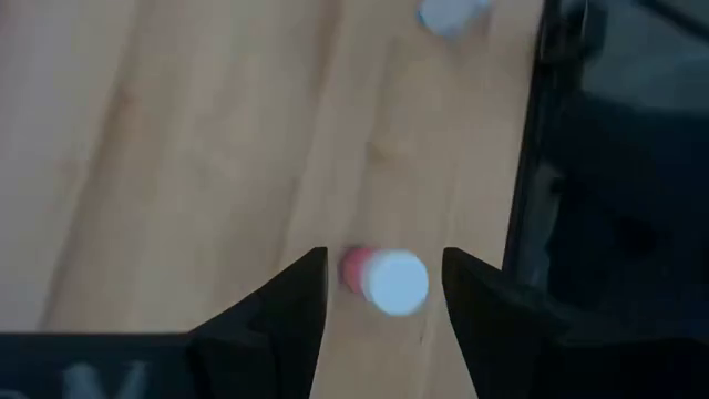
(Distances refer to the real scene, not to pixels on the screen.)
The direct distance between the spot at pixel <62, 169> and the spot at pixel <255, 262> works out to 142 mm.
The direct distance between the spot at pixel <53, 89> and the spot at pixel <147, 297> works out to 153 mm.
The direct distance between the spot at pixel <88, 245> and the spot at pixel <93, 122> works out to 84 mm.
